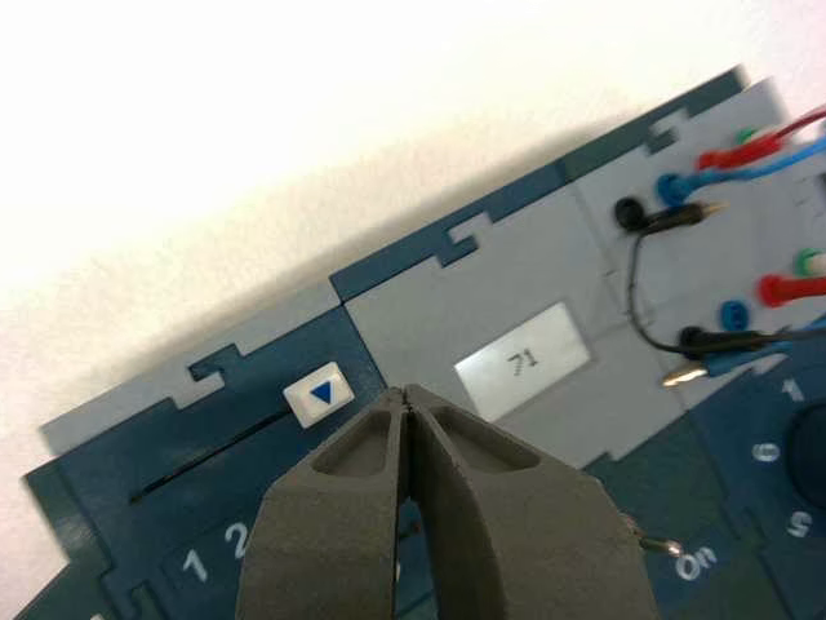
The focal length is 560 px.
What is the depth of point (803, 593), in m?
0.221
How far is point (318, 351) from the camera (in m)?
0.186
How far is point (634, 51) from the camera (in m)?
0.326
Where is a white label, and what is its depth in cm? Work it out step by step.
Pixel: (538, 354)
Edges: (506, 333), (540, 391)
Size in the image = √((540 − 506)² + (391 − 333)²) = 67 px
Real size ≈ 2.5 cm
Depth = focal length × real size ÷ size in the image = 560 × 2.5 ÷ 67 = 20.9 cm
